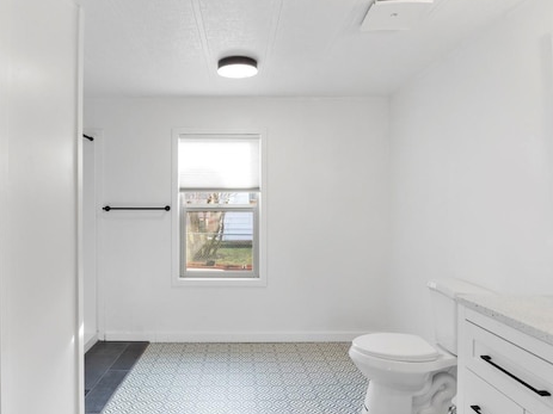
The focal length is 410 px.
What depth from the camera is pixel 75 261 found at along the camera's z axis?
1925 millimetres

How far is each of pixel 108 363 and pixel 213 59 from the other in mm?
2469

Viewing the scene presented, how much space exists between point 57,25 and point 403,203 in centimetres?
284

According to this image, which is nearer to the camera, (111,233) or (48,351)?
(48,351)

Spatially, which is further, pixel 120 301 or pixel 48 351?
pixel 120 301

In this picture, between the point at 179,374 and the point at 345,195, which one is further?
the point at 345,195

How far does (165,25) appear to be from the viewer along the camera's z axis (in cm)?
216

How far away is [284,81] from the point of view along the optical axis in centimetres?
327

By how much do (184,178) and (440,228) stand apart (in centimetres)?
224

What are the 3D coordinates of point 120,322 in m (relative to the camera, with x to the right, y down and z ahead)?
(-1.46, 1.08, 3.67)

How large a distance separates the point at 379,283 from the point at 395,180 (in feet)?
3.15

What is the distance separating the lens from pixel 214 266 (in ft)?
12.7

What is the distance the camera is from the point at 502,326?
1.43 meters

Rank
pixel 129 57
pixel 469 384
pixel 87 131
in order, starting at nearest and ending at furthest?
pixel 469 384
pixel 129 57
pixel 87 131

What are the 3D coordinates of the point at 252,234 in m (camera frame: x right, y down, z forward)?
(-0.24, 0.26, 3.90)

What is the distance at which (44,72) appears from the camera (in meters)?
1.63

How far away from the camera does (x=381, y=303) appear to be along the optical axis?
12.6ft

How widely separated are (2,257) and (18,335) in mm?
316

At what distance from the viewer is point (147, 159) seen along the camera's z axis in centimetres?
369

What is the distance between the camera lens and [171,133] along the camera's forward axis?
3.70m

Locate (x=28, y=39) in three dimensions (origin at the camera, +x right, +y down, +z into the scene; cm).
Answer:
(-95, -64, 149)

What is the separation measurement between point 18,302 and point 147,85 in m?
2.29

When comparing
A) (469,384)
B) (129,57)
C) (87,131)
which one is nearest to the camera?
(469,384)
